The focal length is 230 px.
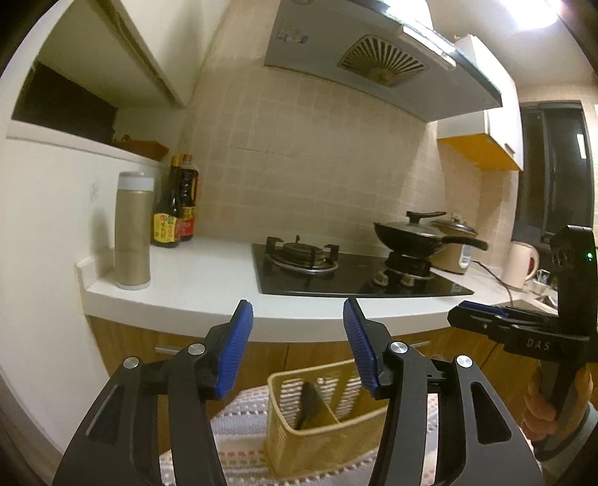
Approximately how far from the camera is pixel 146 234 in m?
0.337

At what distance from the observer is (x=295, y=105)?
818 mm

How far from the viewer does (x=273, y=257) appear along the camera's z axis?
0.653 metres

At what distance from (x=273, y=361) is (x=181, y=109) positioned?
905 mm

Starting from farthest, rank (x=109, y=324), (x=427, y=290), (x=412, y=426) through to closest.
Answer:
(x=427, y=290), (x=109, y=324), (x=412, y=426)

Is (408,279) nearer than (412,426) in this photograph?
No

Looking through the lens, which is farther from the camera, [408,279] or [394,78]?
[394,78]

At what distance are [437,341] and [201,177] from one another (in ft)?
3.177

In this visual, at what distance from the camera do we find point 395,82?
0.725m

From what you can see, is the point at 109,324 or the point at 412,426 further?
the point at 109,324

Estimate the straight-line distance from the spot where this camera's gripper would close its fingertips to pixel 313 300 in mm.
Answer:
320

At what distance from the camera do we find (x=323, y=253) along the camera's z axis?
0.685 m

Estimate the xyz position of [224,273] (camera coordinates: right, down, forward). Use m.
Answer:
(-0.171, 0.055, 0.499)

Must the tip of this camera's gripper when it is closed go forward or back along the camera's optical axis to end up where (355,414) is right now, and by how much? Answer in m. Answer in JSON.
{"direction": "forward", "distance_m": 0.124}

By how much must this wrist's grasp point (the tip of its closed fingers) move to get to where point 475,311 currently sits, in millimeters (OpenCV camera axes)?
(149, 19, 17)

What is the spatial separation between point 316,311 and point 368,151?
819 mm

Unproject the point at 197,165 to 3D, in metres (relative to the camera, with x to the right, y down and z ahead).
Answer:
(-0.395, -0.322, 0.787)

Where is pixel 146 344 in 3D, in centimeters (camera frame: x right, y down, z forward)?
(-27.4, 17.2, 31.7)

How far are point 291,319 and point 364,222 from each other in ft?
2.487

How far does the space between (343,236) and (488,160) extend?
1.067m

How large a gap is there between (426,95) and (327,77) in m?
0.451

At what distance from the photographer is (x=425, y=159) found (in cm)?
101.9

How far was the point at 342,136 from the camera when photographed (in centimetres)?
89.7

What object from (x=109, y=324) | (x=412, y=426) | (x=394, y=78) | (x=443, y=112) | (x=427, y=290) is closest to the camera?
(x=412, y=426)

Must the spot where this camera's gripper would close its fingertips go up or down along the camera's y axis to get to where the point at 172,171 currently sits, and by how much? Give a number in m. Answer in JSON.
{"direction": "up", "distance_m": 0.262}

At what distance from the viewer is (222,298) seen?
38.3 centimetres

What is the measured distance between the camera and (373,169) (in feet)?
3.165
